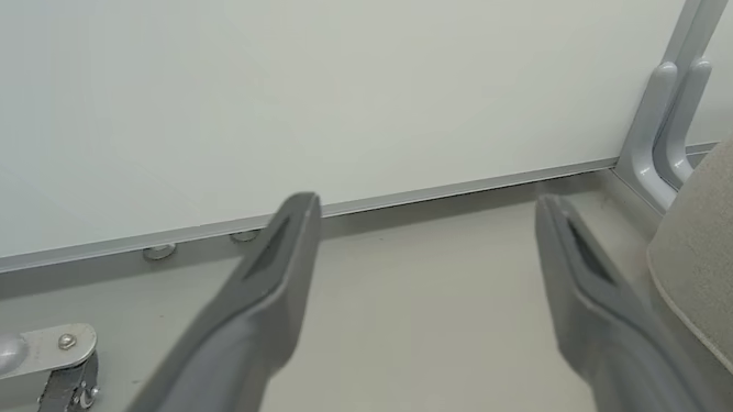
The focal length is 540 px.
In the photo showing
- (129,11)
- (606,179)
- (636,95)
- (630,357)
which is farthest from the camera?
(606,179)

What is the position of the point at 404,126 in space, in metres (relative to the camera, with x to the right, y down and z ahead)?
(0.046, -0.091, 0.612)

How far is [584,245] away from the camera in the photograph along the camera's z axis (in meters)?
0.09

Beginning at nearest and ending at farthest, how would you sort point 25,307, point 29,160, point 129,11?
point 129,11 → point 29,160 → point 25,307

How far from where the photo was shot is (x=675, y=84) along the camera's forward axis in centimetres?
70.3

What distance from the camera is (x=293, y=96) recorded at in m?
0.54

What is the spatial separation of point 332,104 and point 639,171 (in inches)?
18.50

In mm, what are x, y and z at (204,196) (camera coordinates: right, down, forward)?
(-171, -11, 589)

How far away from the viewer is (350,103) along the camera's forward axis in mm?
569

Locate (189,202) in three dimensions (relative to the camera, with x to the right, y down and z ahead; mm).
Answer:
(-186, -4, 589)

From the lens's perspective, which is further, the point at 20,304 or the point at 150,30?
the point at 20,304

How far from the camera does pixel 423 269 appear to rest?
689 millimetres

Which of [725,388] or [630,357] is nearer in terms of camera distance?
[630,357]

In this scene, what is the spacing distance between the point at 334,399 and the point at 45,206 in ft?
1.11

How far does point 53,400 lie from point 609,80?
2.285 feet

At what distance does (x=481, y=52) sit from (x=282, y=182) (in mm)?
264

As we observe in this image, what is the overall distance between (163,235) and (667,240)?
53.1cm

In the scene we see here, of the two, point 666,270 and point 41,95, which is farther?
point 666,270

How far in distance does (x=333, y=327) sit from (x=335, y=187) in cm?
16.1

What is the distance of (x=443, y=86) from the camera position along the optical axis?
1.939 ft

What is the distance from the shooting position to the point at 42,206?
0.54 metres

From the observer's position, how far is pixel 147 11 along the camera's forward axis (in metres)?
0.45

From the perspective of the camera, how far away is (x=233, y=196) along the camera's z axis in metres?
0.60
